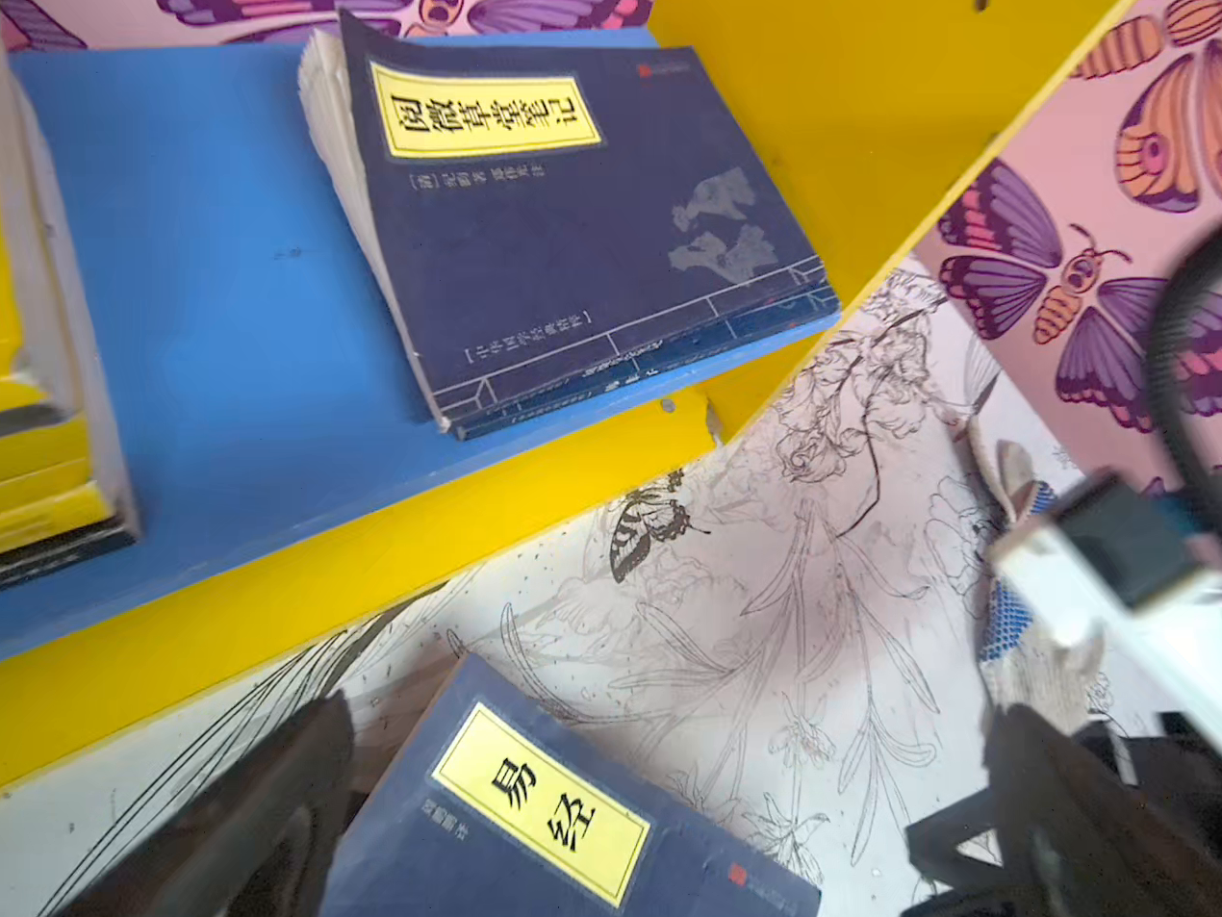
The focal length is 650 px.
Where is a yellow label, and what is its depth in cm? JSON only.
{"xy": [505, 778], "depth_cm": 27.5}
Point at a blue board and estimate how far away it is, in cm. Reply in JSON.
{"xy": [281, 434], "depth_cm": 20.4}
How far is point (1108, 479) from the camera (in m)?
0.19
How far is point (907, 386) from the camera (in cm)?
51.4
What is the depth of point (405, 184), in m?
0.23
